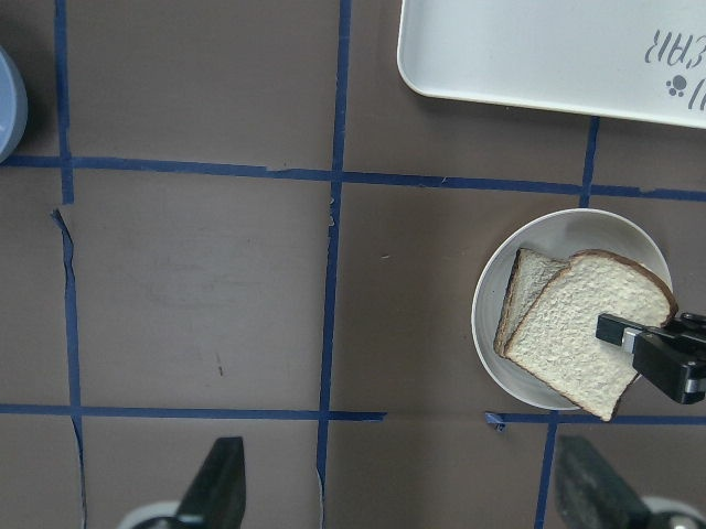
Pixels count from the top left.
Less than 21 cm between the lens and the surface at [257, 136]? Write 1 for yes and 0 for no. 0
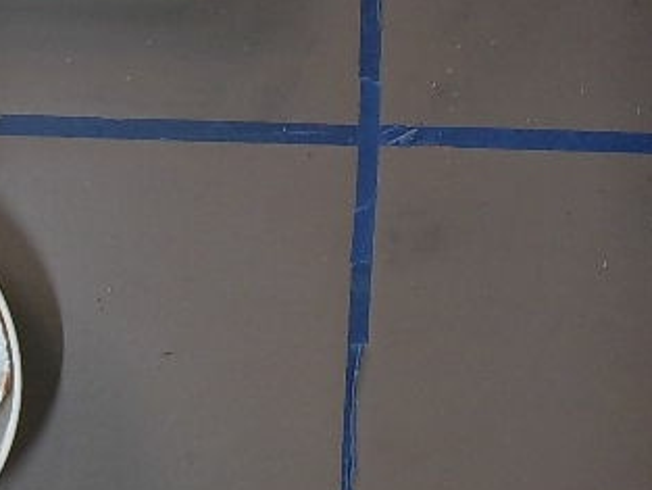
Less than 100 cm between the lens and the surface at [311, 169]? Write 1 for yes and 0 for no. 1
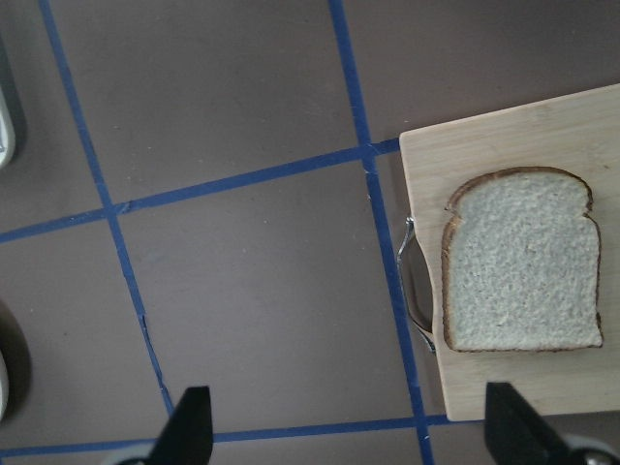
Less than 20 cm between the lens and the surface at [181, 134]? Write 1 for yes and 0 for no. 0
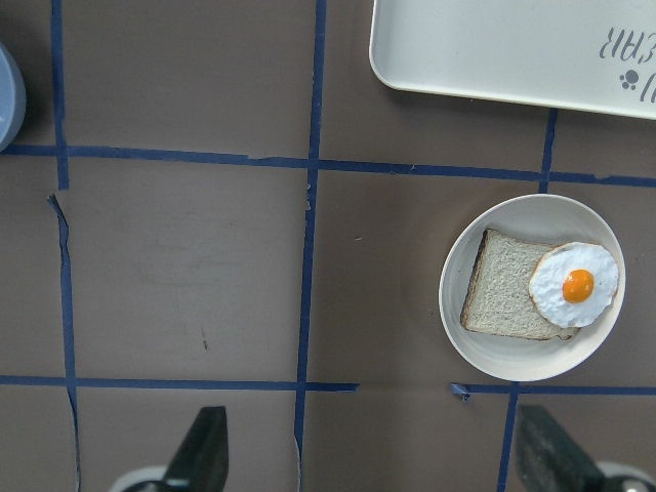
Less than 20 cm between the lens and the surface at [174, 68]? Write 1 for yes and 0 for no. 0
